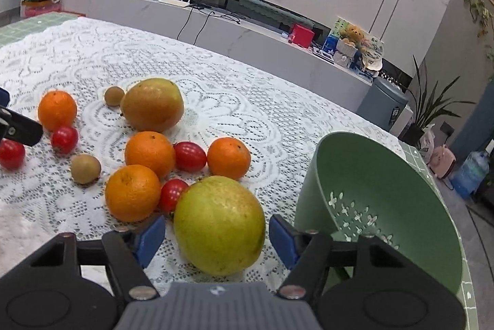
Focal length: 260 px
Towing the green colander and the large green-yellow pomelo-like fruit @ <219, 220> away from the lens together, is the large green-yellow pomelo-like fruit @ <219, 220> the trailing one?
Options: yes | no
yes
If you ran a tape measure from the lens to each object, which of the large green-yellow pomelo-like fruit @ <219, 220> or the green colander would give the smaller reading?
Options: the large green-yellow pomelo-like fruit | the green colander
the large green-yellow pomelo-like fruit
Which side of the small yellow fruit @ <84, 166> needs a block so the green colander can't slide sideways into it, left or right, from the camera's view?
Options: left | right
right
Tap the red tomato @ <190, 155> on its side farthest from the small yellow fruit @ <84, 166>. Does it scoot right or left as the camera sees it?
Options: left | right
left
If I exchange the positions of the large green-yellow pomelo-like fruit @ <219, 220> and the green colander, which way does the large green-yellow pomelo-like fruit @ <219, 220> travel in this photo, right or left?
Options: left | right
right
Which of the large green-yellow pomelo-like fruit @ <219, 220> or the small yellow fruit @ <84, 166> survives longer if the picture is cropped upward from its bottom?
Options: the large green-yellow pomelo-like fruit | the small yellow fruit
the small yellow fruit
